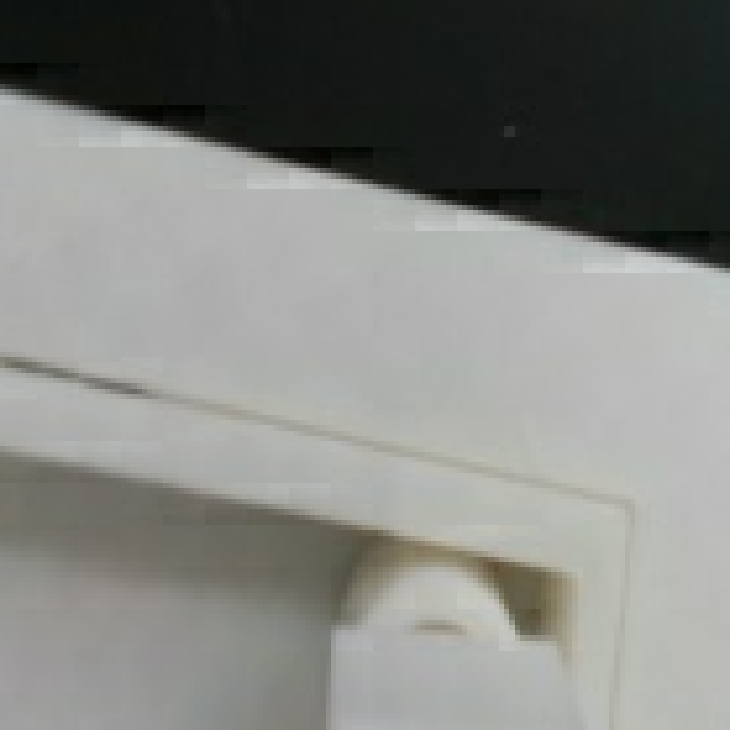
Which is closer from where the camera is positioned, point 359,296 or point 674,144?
point 359,296

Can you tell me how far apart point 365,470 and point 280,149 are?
4.2 centimetres

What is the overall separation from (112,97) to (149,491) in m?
0.038

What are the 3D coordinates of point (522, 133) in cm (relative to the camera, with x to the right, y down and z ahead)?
(2.7, -2.3, 14.4)

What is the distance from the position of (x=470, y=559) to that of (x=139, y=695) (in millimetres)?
62

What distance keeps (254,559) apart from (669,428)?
7.1 cm

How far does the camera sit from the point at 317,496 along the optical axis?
0.118 meters

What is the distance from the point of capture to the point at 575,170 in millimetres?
144

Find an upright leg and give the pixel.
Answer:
[449,706]

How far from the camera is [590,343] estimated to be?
0.117 metres

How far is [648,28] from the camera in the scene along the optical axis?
0.469 feet

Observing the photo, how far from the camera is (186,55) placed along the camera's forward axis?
0.143 m

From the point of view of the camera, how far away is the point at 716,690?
0.395ft

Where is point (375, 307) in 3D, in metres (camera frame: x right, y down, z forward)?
(0.001, -0.005, 0.117)

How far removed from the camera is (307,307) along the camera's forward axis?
4.61 inches

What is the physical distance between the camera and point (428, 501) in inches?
4.66

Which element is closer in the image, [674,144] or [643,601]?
[643,601]
